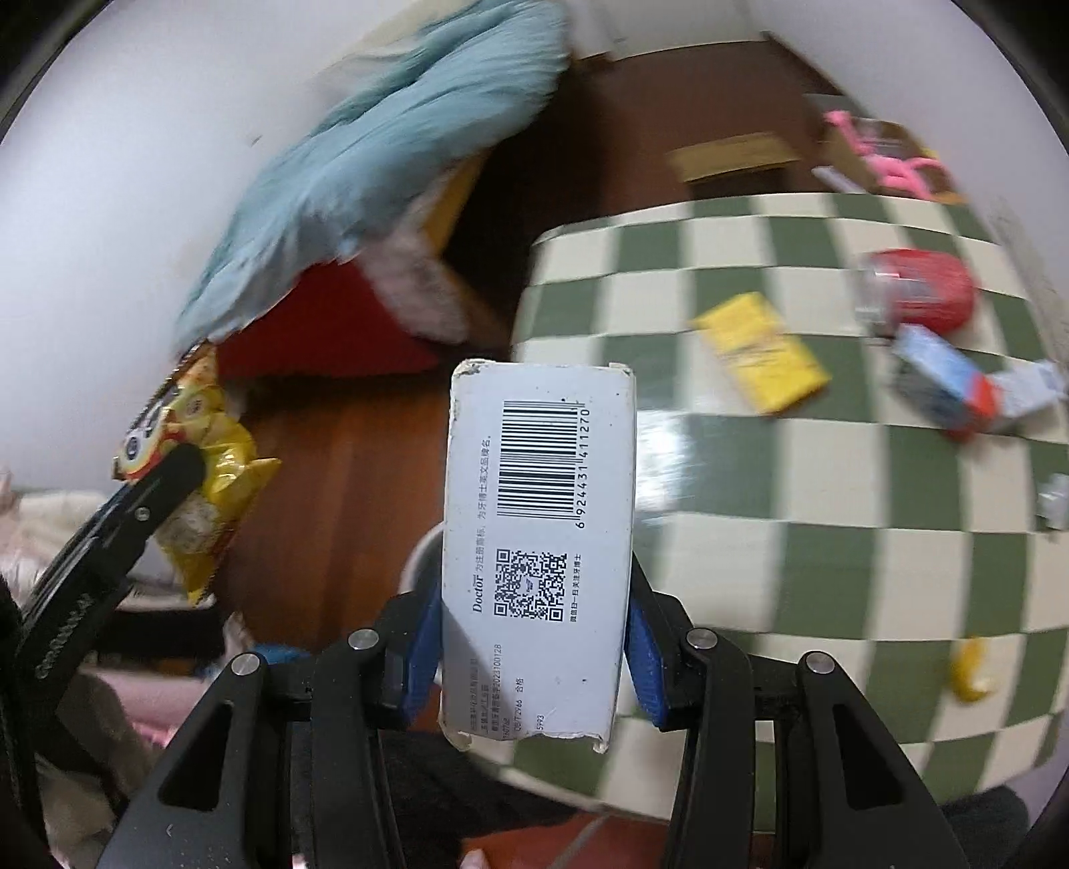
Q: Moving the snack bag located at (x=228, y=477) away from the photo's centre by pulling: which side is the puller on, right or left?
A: Left.
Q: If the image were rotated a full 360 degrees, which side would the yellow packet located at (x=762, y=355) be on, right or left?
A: Right.
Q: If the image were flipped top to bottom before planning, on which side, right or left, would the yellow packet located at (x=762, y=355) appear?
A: Right.
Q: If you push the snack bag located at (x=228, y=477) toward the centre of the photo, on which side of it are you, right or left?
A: Left.
